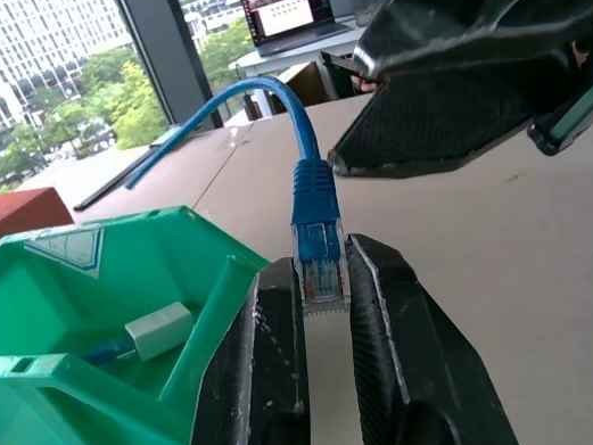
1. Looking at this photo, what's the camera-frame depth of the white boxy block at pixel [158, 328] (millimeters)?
251 mm.
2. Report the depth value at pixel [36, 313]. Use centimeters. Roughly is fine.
29 cm.
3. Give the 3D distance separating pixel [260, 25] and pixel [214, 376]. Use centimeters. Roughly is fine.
121 cm.
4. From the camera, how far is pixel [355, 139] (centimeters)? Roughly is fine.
11 cm.
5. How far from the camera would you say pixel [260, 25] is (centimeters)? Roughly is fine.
115 cm.
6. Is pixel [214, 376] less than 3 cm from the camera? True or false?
False.
